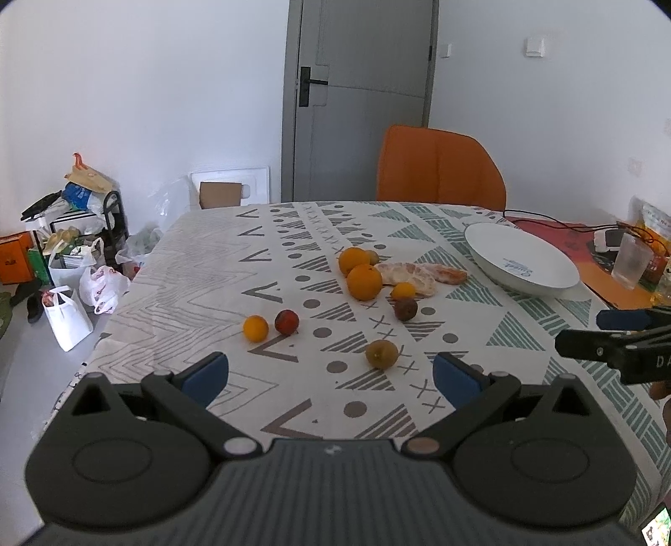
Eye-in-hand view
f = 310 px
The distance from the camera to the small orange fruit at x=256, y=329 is 280 mm.
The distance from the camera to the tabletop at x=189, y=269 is 383 mm.
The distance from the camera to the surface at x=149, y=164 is 1475 mm.
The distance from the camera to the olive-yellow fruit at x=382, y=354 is 263 mm.
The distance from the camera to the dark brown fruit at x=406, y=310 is 321 mm.
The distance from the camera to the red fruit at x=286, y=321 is 292 mm.
